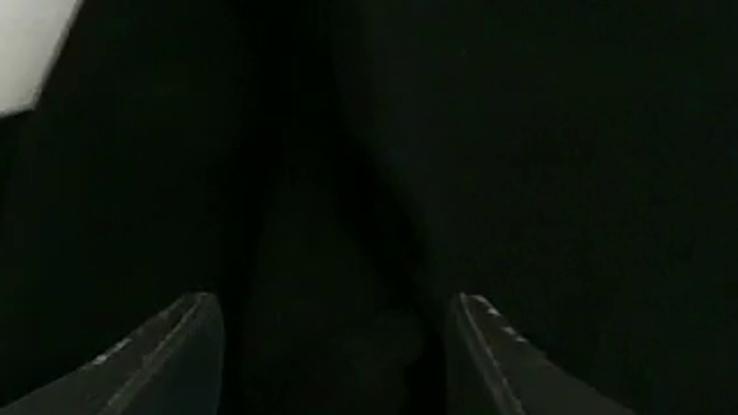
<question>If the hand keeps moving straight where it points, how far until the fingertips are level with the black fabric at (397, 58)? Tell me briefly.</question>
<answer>8.3 cm more.</answer>
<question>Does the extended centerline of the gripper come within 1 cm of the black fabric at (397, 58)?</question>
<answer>No</answer>
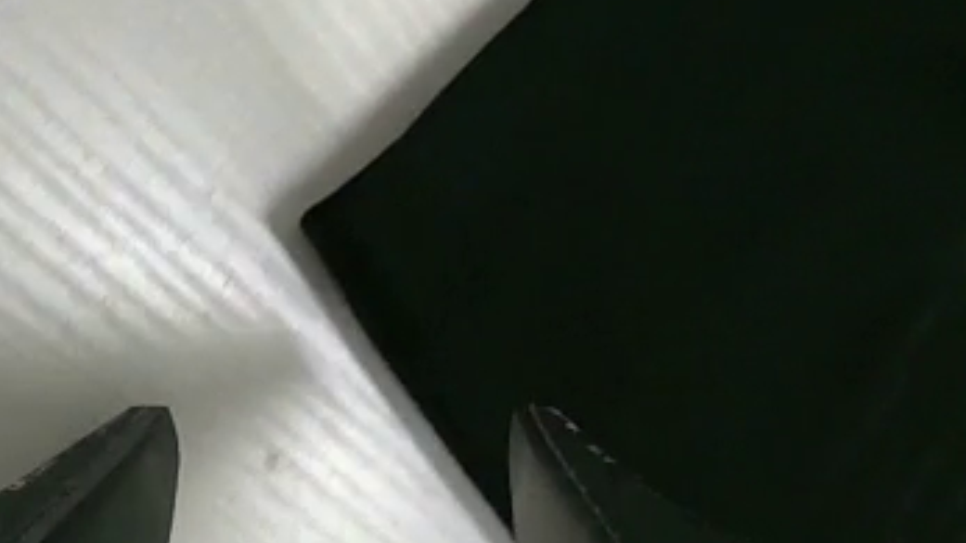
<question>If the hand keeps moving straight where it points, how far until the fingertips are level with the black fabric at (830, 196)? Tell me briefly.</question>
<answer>9.1 cm more.</answer>
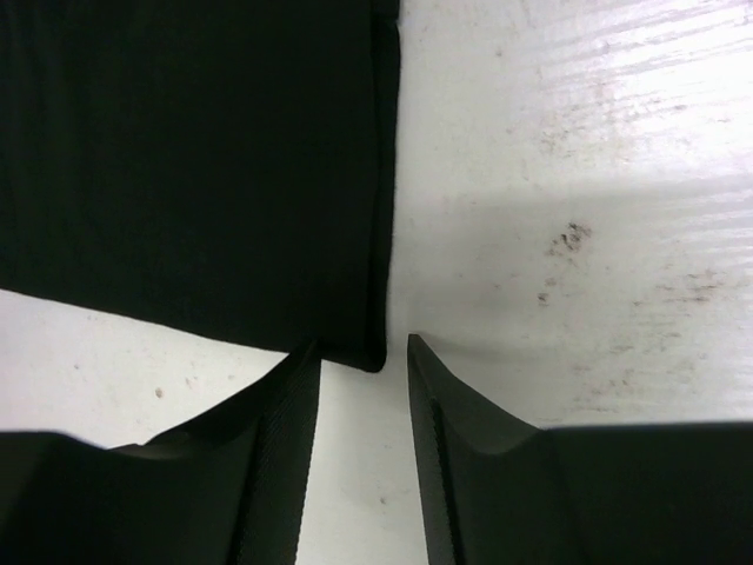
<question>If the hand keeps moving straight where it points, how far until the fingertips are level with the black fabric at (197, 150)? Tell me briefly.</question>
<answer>7.3 cm more.</answer>
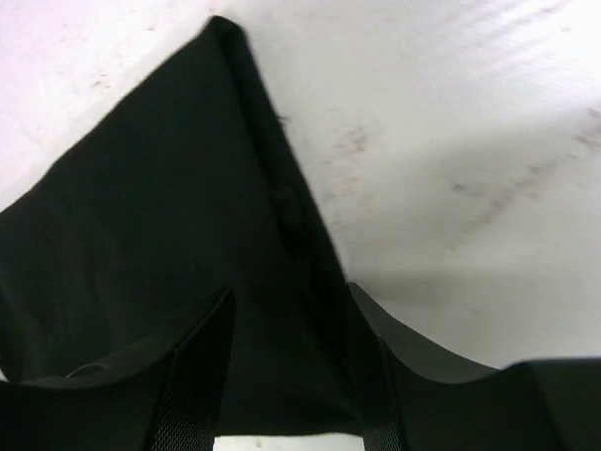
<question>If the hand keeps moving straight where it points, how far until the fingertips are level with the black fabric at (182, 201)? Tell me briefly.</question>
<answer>5.3 cm more.</answer>
